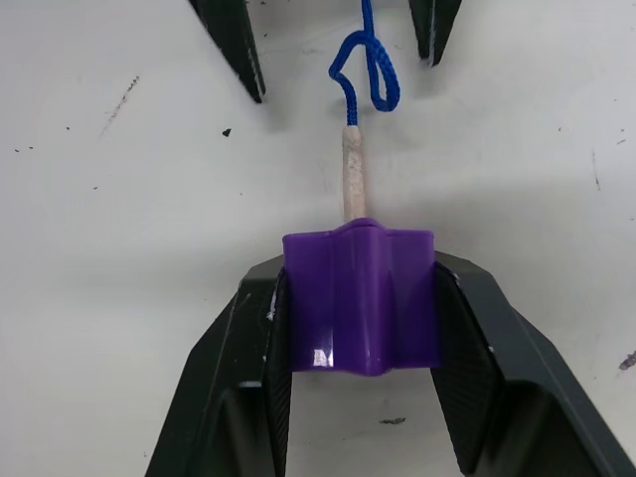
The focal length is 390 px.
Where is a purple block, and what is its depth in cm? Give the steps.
Location: (361, 275)
Endpoints: (357, 220), (365, 374)
Apparent span = √((365 − 357)² + (374 − 220)²) = 154 px
Physical span ≈ 2.9 cm
Distance from the camera = focal length × physical span / apparent span = 390 × 2.9 / 154 = 7.3 cm
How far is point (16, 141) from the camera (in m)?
0.112
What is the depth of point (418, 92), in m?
0.108
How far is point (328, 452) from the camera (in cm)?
8.9
